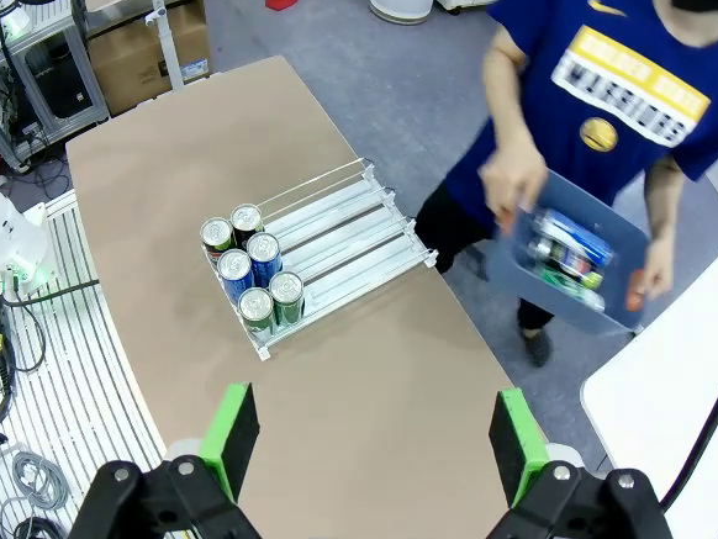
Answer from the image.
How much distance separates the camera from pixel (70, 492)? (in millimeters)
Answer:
708 millimeters.
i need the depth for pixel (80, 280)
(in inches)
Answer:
35.0 inches.
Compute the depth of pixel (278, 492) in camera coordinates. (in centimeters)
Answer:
66.1 centimeters.
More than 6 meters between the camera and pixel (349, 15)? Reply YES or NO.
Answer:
NO.
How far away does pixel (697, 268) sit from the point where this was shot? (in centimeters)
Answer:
204.8 centimeters.
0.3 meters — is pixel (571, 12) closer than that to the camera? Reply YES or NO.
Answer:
NO.
